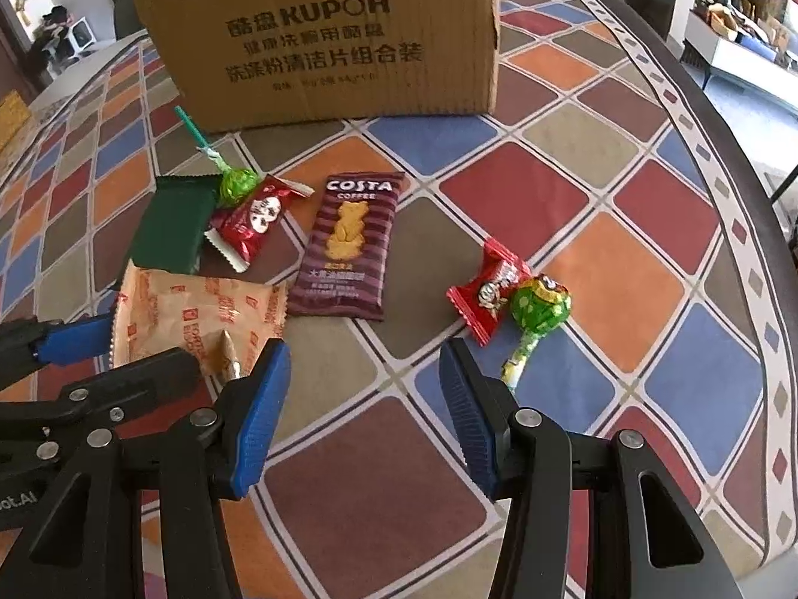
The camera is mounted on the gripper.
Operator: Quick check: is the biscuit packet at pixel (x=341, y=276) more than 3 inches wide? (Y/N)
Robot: N.
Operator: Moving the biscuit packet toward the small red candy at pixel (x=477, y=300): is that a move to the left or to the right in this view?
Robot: Right.
